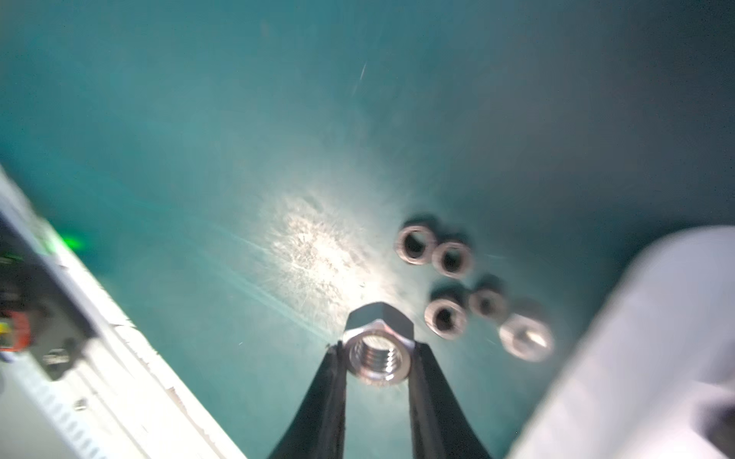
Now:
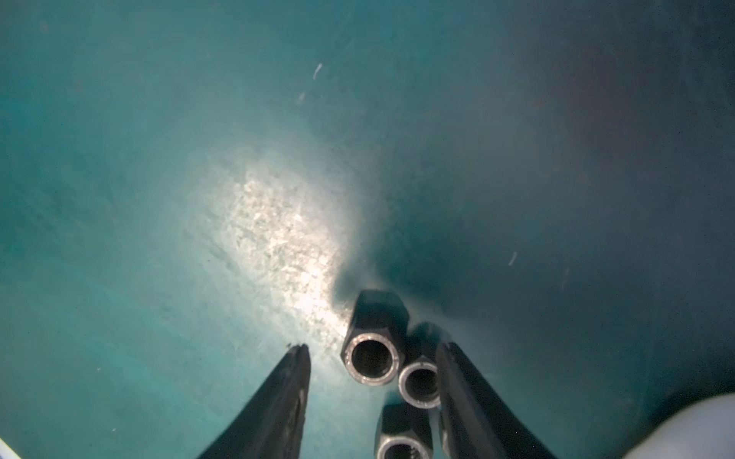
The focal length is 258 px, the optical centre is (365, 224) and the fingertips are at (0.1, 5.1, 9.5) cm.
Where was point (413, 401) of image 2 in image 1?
[448, 274]
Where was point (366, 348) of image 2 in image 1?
[410, 239]
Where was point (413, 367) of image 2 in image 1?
[444, 249]
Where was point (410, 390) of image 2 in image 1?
[444, 266]
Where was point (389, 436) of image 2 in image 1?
[436, 302]
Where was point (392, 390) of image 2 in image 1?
[432, 269]
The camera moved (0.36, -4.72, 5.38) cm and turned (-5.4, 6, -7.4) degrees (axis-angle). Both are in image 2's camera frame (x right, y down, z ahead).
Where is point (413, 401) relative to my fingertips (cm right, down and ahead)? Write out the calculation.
Match in image 1: (448, 274)
Lens distortion: small
Without the rotation = (448, 274) rotated by (5.4, -6, 7.4) degrees = (413, 256)
Shift in y = 256 − 401 = -145 px
Pixels from centre = 256 − 224 = 32 px
Depth = (focal length × move down − pixels from centre × move ahead) / shift = (258 × (-4.72) − 32 × 5.38) / (-145) = (-1217.76 − 172.16) / (-145) = -1389.92 / (-145) = 9.6 cm
Right of the camera ≈ 1.8 cm
Down from the camera ≈ 6.2 cm
Offset = (right, down, depth) − fingertips = (1.8, 6.2, 9.6) − (0.1, 5.1, 9.5) = (1.7, 1.1, 0.1) cm
Between the fingers? maybe
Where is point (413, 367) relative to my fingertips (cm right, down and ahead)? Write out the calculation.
Match in image 1: (444, 249)
Lens distortion: small
Without the rotation = (444, 249) rotated by (5.4, -6, 7.4) degrees = (413, 232)
Shift in y = 232 − 367 = -135 px
Pixels from centre = 232 − 224 = 8 px
Depth = (focal length × move down − pixels from centre × move ahead) / shift = (258 × (-4.72) − 8 × 5.38) / (-135) = (-1217.76 − 43.04) / (-135) = -1260.8 / (-135) = 9.3 cm
Right of the camera ≈ 1.7 cm
Down from the camera ≈ 4.8 cm
Offset = (right, down, depth) − fingertips = (1.7, 4.8, 9.3) − (0.1, 5.1, 9.5) = (1.6, -0.3, -0.2) cm
Between the fingers? yes
